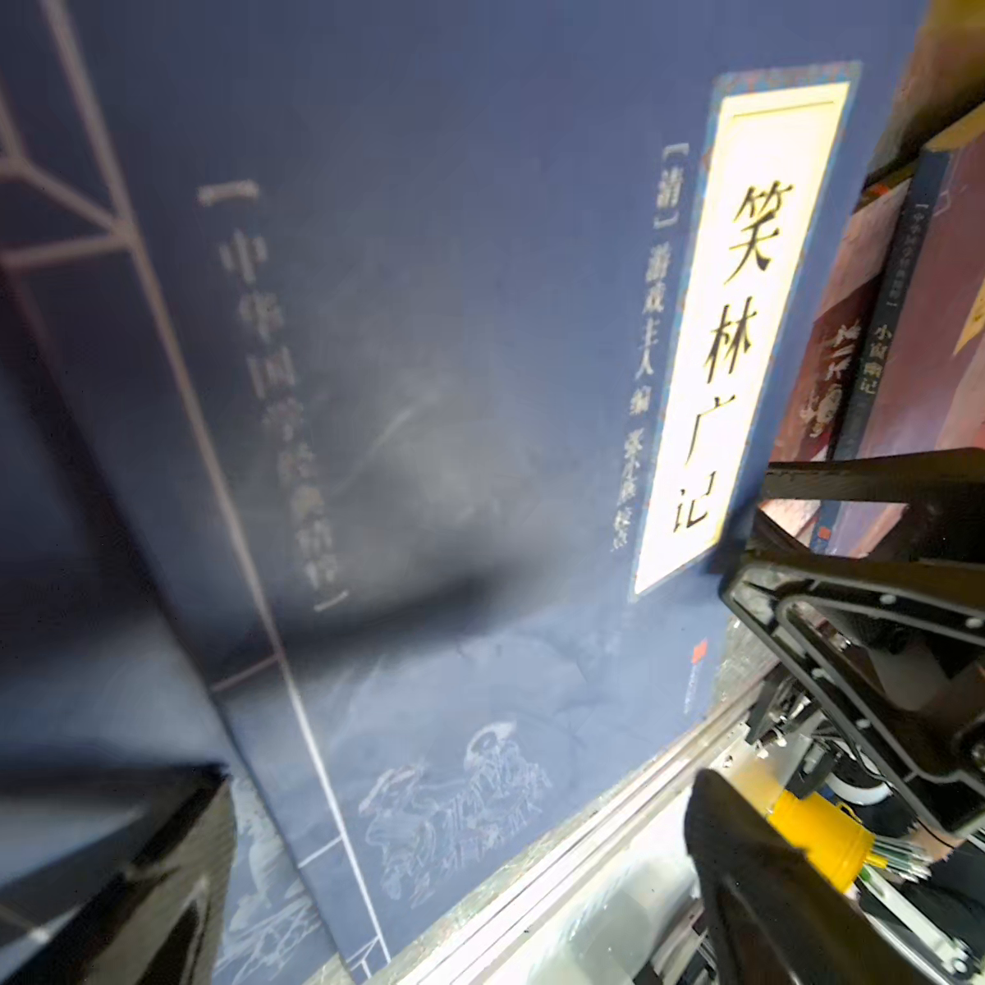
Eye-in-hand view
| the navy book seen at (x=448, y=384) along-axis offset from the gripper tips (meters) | 0.010 |
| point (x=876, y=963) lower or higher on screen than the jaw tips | lower |
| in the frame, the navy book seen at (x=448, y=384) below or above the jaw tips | above |
